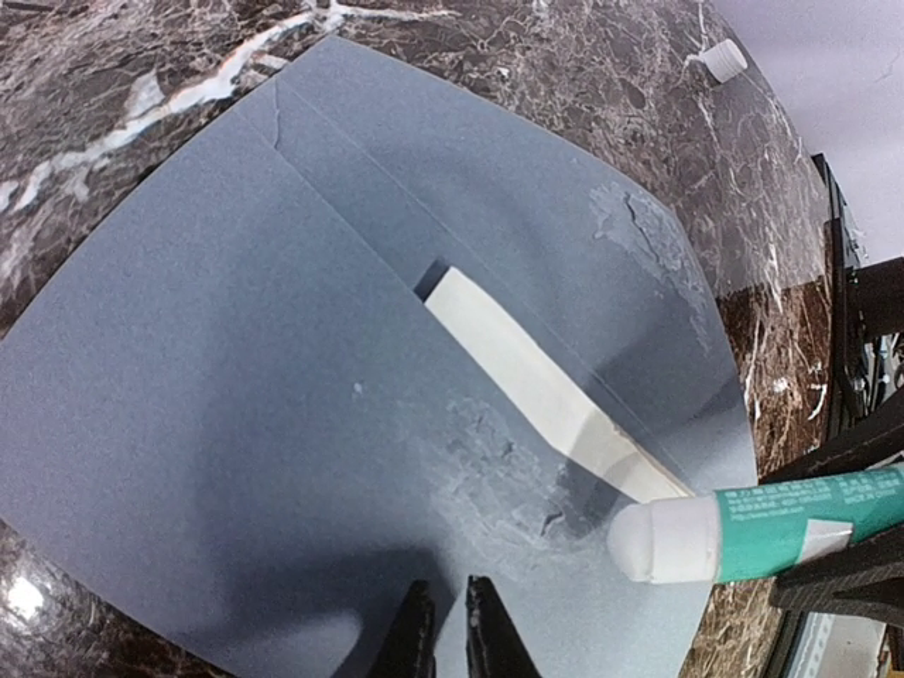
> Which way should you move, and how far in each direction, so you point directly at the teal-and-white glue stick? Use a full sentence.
The lateral and vertical move bringing the gripper in line with the teal-and-white glue stick is 6.6 centimetres right and 1.4 centimetres up.
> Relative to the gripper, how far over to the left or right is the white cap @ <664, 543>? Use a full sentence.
With respect to the gripper tips, the lateral displacement of the white cap @ <664, 543> is 4.8 centimetres right.
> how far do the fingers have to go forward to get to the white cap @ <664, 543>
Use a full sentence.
Looking down the gripper's axis, the fingertips are behind the white cap @ <664, 543> by 0.5 centimetres.
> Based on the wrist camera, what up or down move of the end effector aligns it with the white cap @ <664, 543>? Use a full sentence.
In the gripper frame, the vertical correction needed to align with the white cap @ <664, 543> is 0.8 centimetres up.
